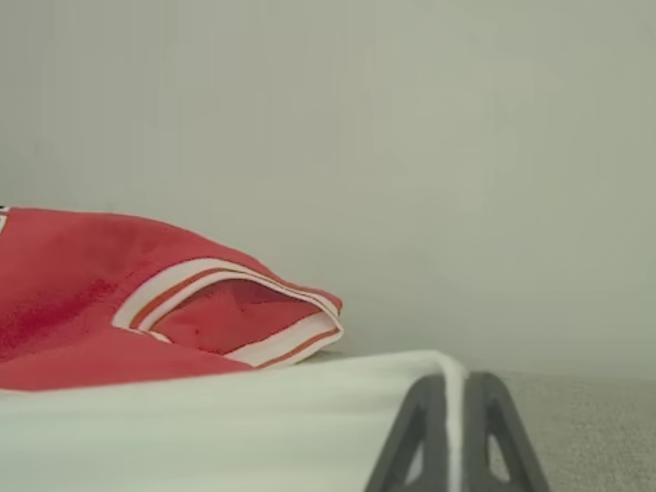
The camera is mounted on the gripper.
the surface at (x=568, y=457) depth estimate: 235 mm
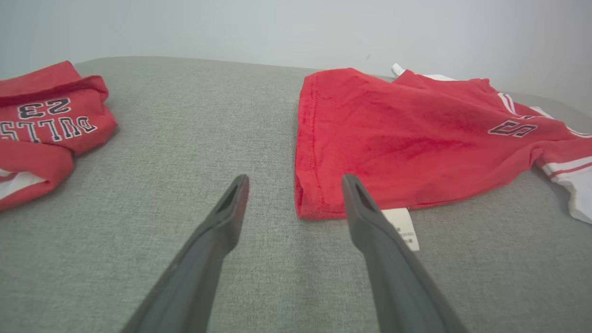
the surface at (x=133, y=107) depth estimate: 254 mm
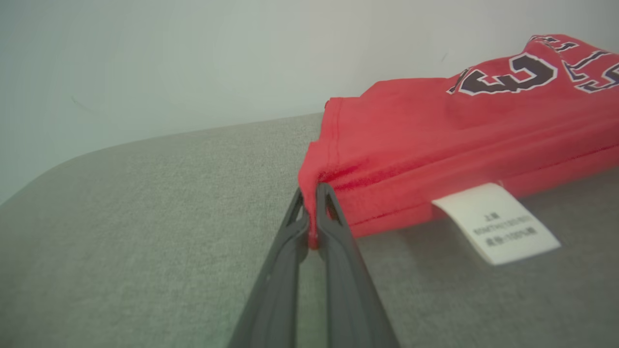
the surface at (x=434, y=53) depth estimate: 372 mm
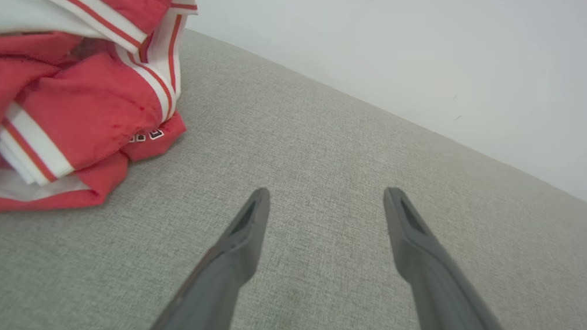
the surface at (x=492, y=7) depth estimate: 469 mm
